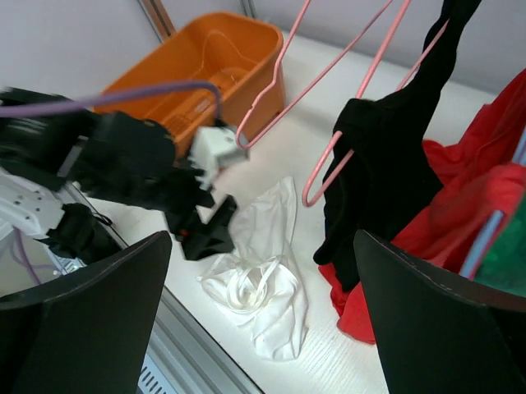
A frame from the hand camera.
A vertical line starts at the photo's centre and slides sideways. To reach a side edge without ever crossing the red garment @ column 482, row 185, which way should it slide, right or left?
Options: left | right
left
Would a person facing the camera need to reach to their left to get the red garment @ column 482, row 185?
Options: no | yes
yes
